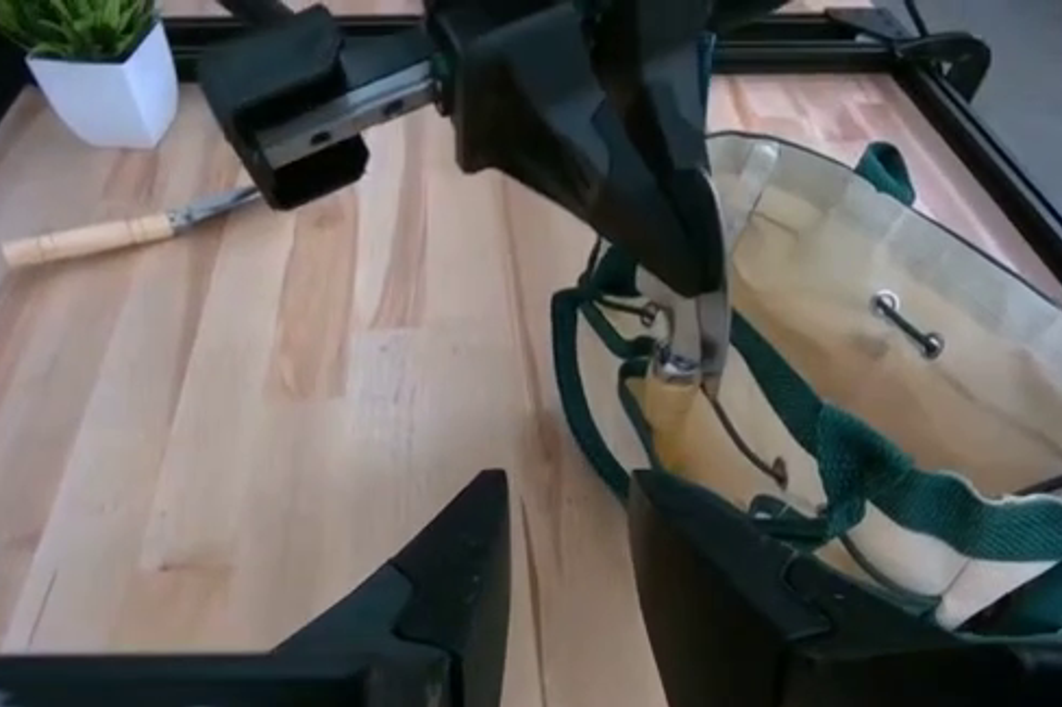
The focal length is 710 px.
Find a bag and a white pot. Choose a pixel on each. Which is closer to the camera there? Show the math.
Bag: pixel (939, 436), depth ≈ 25.6 cm
White pot: pixel (112, 98), depth ≈ 46.9 cm
Depths: 25.6 < 46.9
Closer to the camera: bag
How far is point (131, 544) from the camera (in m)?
0.32
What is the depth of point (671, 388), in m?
0.23
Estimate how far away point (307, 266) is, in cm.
43.3
